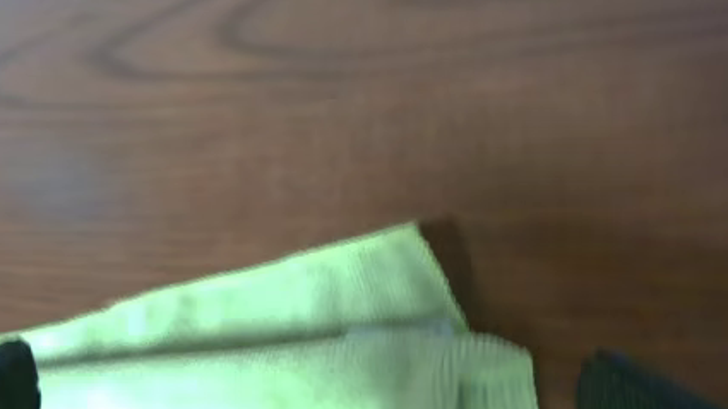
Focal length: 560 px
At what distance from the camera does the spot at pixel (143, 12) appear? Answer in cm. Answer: 33 cm
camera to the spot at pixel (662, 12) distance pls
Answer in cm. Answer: 22 cm
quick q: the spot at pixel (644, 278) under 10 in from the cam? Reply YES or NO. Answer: YES
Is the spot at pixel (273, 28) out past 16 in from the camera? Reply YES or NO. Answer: NO
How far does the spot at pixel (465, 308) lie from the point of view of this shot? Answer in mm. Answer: 194 mm
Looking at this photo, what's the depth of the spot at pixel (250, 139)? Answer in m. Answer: 0.26 m
